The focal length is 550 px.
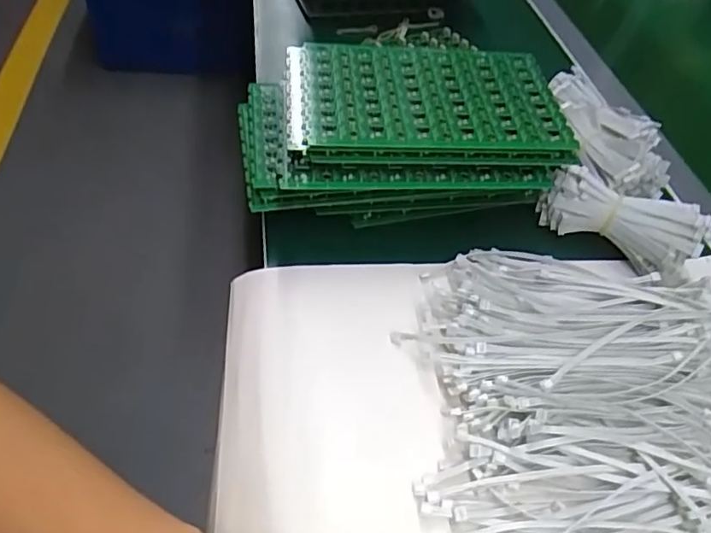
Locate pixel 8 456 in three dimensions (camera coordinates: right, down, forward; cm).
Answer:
(-18.2, 10.1, 30.4)

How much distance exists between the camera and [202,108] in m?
1.584

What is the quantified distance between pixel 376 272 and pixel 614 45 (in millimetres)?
1060

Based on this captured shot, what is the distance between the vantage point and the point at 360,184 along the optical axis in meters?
0.361

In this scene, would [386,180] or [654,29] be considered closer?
[386,180]

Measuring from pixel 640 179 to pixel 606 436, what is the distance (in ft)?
0.675

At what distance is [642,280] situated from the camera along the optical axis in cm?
37.1

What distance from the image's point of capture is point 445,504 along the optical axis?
27.8 cm

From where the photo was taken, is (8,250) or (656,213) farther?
(8,250)

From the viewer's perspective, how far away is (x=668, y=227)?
1.194ft

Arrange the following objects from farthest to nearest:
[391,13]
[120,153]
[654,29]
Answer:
[120,153] → [654,29] → [391,13]

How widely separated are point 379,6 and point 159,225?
4.008 feet

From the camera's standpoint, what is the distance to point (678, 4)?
1.012m

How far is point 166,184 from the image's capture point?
170.1cm

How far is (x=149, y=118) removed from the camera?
5.505 feet

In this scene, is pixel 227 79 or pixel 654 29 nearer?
pixel 654 29

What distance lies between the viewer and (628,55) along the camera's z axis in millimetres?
1180

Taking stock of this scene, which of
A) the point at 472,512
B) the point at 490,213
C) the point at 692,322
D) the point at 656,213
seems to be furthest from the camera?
the point at 490,213

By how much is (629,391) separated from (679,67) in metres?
1.132

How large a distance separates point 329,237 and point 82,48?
1.683 meters

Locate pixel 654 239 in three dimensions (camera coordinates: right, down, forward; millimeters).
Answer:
(206, -19, 368)

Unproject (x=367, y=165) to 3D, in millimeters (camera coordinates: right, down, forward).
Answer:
(8, -67, 366)

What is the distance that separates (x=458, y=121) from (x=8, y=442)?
331 millimetres
